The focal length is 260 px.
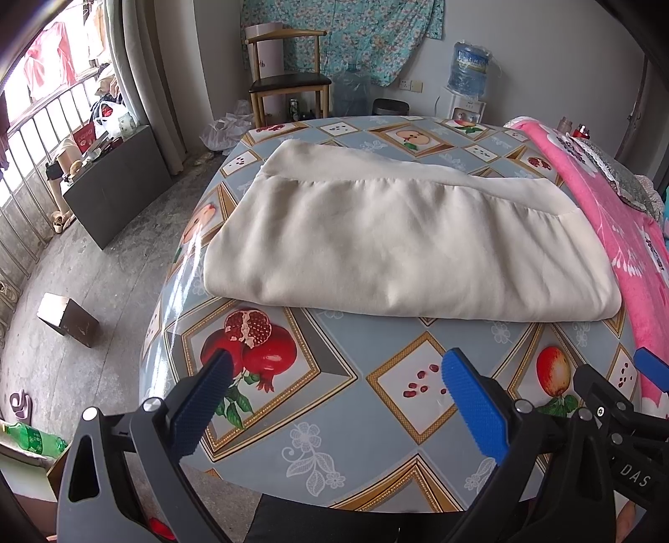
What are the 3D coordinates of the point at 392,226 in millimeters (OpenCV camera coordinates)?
(55, -52, 236)

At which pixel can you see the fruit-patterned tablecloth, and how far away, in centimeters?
(347, 401), 17.8 centimeters

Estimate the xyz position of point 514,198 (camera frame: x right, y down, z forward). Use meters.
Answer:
(0.244, -0.112, 0.273)

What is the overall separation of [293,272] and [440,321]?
138 millimetres

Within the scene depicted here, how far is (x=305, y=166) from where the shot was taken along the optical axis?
311 millimetres

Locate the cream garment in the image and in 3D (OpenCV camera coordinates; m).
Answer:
[402, 247], at (0.061, -0.031, 0.225)

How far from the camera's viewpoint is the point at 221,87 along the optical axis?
1.14 m

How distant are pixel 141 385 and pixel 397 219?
31.6 centimetres

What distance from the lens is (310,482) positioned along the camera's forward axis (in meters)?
0.14

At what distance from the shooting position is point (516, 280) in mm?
200

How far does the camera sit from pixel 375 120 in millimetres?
489

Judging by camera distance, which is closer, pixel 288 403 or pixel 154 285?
pixel 288 403

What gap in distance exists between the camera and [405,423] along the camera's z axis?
0.547 feet

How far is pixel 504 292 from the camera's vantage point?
18.8 cm

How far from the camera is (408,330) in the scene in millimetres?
214

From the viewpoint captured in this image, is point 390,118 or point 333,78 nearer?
point 390,118

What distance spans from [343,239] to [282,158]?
0.564 ft

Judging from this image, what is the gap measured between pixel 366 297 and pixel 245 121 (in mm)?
1539

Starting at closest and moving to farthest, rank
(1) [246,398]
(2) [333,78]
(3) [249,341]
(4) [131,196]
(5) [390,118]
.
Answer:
(1) [246,398] < (3) [249,341] < (5) [390,118] < (4) [131,196] < (2) [333,78]
